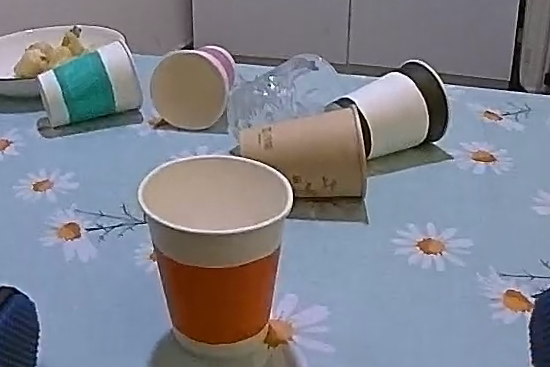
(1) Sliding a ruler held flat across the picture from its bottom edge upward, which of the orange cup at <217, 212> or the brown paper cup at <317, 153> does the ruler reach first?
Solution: The orange cup
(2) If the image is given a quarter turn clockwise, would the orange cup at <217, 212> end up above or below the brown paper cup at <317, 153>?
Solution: Above
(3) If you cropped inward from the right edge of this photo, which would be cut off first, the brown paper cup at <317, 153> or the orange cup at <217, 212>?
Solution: The brown paper cup
